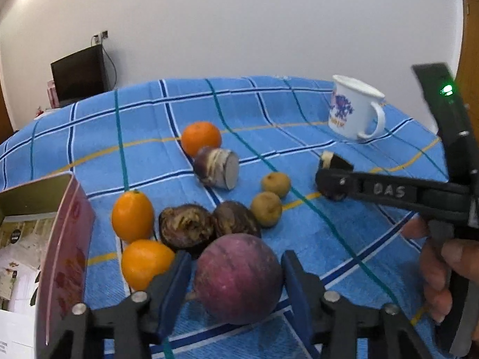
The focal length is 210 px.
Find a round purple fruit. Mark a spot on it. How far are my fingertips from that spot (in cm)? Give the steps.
Where the fingertips would meet: at (235, 257), depth ≈ 13.1 cm
Round purple fruit: at (237, 278), depth ≈ 9.3 cm
Forward = object depth - fingertip depth = 9.3 - 13.1 = -3.8 cm
Right of the fingertips ≈ 0.1 cm
Down from the fingertips ≈ 0.0 cm
Distance = √(forward² + right² + down²) = √((-3.8)² + 0.1² + 0.0²) = 3.8 cm
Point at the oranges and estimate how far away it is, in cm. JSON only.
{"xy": [132, 216], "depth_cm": 13.8}
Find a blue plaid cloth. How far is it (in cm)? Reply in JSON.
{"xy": [311, 120], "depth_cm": 35.5}
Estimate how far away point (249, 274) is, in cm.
9.5
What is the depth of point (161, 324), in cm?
6.6
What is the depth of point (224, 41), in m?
1.00
